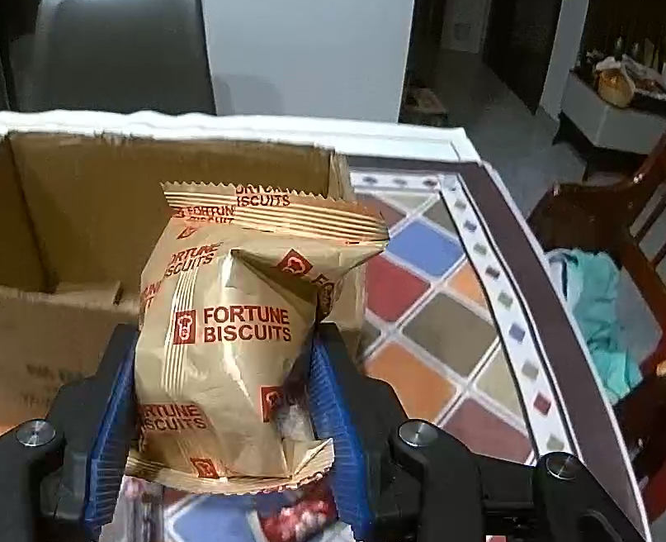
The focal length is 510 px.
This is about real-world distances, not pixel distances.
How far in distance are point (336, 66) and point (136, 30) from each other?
63.4 centimetres

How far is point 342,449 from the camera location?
88 mm

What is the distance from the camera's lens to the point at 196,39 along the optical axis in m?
0.948

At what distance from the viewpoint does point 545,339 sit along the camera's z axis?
16.60 inches

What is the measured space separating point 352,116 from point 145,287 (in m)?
1.464

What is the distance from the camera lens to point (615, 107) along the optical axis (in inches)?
74.92

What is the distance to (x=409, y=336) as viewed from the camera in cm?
41.1

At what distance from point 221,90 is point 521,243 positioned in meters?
1.134

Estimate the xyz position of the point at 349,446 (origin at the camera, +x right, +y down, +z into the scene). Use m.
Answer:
(0.004, 0.030, 0.084)

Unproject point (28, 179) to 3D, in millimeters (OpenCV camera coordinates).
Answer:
(-214, -61, 310)

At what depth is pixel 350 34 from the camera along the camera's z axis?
131.9 cm

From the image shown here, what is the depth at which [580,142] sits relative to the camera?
7.509ft

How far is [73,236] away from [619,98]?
2.222 metres

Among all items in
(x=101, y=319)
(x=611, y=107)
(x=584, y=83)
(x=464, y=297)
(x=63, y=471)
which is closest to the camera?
(x=63, y=471)

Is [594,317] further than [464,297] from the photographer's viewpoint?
Yes

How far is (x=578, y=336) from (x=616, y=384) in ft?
0.933

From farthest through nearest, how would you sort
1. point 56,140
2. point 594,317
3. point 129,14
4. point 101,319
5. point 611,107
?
1. point 611,107
2. point 129,14
3. point 594,317
4. point 56,140
5. point 101,319

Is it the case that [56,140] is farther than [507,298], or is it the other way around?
[507,298]

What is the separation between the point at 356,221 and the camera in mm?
108

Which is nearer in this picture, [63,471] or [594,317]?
[63,471]

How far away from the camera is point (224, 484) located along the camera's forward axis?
101mm

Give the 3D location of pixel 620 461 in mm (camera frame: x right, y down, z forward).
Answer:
(230, 152, 333)

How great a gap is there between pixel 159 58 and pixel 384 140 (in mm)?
576
